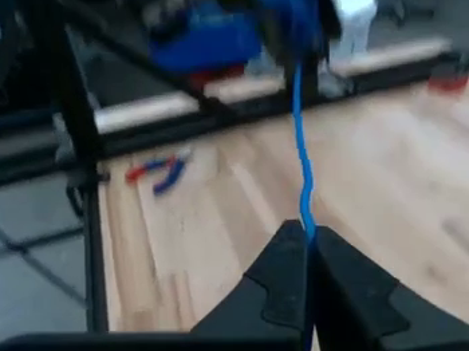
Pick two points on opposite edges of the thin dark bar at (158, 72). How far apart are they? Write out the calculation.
Physical size ≈ 26.5 cm
Opposite edges: (61, 5), (219, 115)
Size in the image = √((219 − 61)² + (115 − 5)²) = 193 px
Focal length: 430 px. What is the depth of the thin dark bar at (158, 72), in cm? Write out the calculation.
Depth = focal length × physical size ÷ size in the image = 430 × 26.5 ÷ 193 = 59.0 cm
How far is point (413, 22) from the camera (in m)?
3.431
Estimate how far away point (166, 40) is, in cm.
32.6
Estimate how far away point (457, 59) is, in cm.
83.7
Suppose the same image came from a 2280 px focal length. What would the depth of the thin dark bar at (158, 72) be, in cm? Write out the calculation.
Depth = focal length × physical size ÷ size in the image = 2280 × 26.5 ÷ 193 = 313.1 cm
